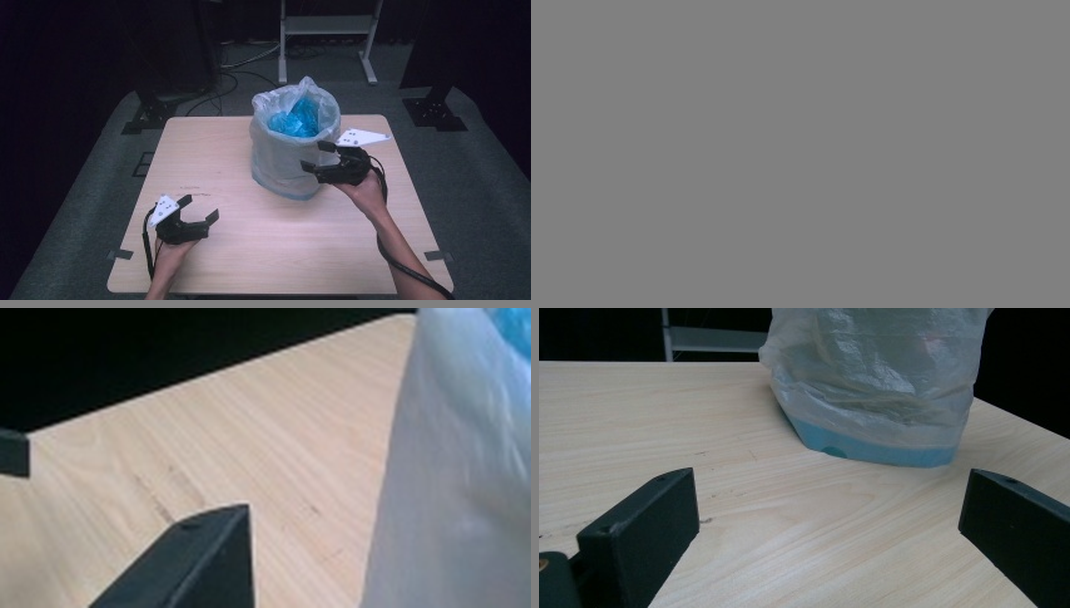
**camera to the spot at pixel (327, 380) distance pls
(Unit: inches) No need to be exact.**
23 inches.

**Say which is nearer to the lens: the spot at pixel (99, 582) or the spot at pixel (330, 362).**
The spot at pixel (99, 582).

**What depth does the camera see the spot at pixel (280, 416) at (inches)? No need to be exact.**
21 inches.

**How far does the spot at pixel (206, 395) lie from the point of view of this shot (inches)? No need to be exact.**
23 inches.

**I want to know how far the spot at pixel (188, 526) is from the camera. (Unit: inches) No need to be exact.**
4 inches.

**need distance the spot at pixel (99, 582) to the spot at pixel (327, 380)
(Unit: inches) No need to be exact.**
11 inches.

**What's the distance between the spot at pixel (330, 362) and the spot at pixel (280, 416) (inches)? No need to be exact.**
4 inches.

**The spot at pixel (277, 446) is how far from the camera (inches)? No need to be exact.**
20 inches.

